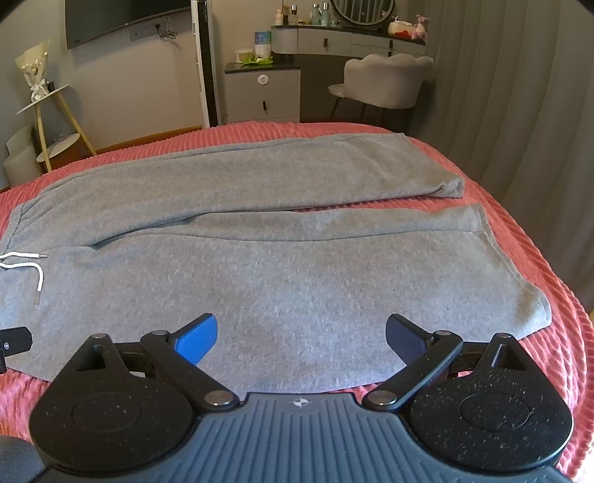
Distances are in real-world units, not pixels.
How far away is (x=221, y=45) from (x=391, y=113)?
3.910 feet

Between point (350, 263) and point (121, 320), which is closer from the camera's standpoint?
point (121, 320)

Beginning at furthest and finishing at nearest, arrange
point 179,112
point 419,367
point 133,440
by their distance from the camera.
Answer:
point 179,112 > point 419,367 > point 133,440

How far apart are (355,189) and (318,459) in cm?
42.6

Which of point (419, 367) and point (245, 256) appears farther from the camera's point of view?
point (245, 256)

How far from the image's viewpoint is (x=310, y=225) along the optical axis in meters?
0.363

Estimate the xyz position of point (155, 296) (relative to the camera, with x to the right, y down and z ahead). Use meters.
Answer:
(-0.168, 0.053, 0.281)

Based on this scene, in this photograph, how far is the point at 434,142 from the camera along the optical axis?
143.4 centimetres

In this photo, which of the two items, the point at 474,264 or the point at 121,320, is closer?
the point at 121,320

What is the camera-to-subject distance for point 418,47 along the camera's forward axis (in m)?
1.242

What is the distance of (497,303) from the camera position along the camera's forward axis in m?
0.294

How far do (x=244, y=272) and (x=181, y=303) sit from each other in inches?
3.17

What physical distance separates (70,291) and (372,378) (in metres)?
0.381

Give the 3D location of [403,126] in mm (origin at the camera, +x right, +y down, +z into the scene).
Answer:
(689, -839, 1673)

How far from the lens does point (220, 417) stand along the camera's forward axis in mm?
50

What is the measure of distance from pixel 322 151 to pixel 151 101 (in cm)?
167.7

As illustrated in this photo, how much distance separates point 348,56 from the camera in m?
1.251

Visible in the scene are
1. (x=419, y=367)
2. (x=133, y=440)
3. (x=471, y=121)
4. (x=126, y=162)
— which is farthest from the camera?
(x=471, y=121)

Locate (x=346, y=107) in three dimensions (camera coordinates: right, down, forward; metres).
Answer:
(0.272, -0.884, 1.554)

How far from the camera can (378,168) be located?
1.602ft

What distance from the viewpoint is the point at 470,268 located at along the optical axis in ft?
1.106

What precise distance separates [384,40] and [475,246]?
146.1 centimetres

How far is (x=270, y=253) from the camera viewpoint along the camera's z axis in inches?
13.25
